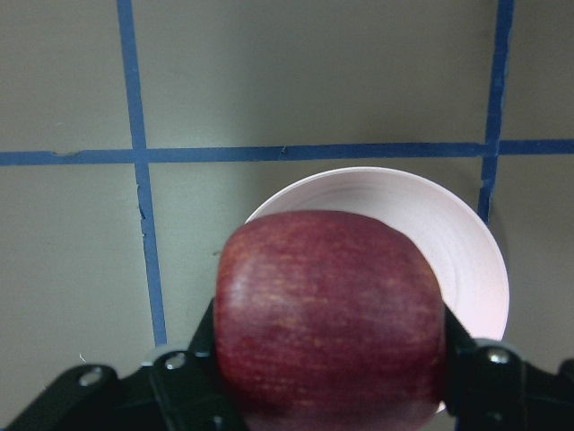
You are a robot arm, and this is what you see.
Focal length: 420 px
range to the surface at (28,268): 322 millimeters.
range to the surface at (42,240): 315 millimeters.
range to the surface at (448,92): 274 millimeters.
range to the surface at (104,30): 275 millimeters.
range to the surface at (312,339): 104 millimeters.
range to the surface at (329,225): 123 millimeters.
